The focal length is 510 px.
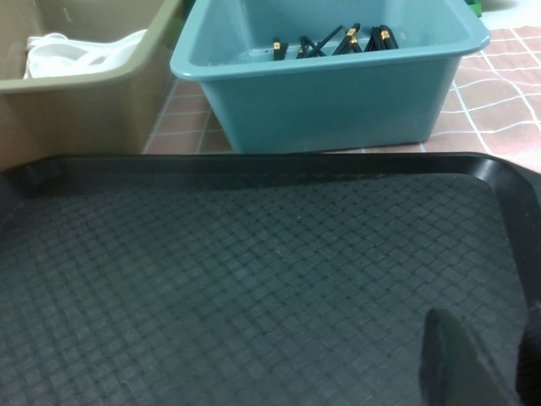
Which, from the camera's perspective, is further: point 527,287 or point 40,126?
point 40,126

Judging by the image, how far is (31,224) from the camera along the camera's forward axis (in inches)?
16.01

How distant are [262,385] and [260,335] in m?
0.032

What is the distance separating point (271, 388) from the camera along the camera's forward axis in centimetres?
26.8

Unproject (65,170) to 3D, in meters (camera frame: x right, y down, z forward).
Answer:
(-0.173, -0.027, 0.448)

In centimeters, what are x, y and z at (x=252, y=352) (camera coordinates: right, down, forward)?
(-1.0, 8.4, 28.7)

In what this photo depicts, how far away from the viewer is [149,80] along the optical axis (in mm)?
466

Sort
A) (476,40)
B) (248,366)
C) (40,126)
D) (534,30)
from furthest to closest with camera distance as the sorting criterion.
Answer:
(534,30), (40,126), (476,40), (248,366)

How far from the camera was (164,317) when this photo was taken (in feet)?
1.037

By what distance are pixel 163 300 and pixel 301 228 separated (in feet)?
0.349

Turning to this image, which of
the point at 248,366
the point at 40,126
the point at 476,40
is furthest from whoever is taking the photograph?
the point at 40,126

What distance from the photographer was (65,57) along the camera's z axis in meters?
0.616

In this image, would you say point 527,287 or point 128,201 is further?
point 128,201

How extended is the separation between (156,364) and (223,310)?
0.161 ft

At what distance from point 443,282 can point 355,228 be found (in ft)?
0.246

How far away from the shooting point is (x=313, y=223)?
0.367 m

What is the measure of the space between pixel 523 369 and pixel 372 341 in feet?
0.570

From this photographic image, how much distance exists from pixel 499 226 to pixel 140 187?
278mm

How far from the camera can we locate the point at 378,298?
30.6 cm

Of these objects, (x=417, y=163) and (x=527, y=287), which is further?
(x=417, y=163)

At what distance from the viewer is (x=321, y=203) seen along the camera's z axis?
1.260ft

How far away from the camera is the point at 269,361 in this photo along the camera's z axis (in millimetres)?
281

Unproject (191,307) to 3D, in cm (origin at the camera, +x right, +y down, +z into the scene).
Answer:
(-4.9, 6.5, 31.9)
